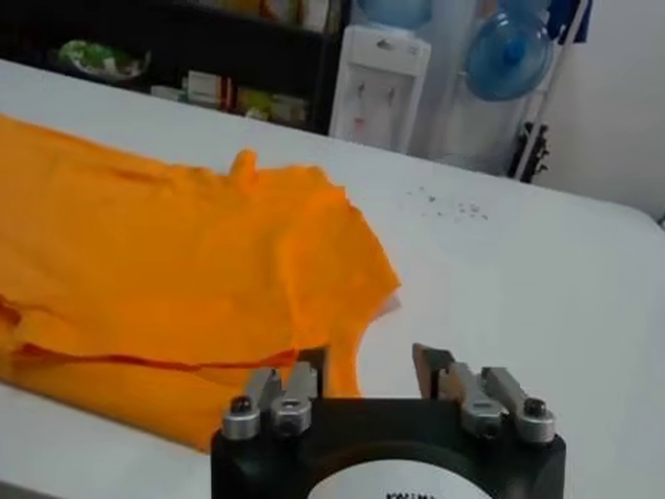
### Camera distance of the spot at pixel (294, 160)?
Looking through the camera, the spot at pixel (294, 160) is about 60.7 cm away.

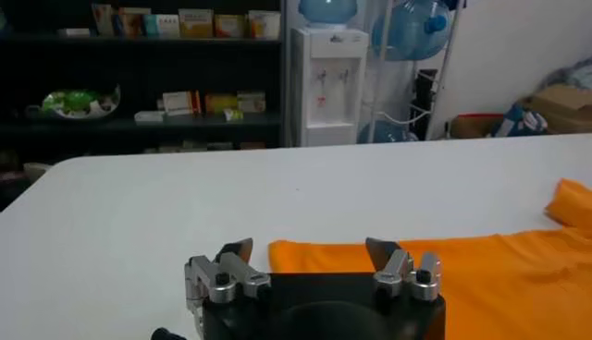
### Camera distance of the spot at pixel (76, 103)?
Looking through the camera, the spot at pixel (76, 103) is about 135.4 cm away.

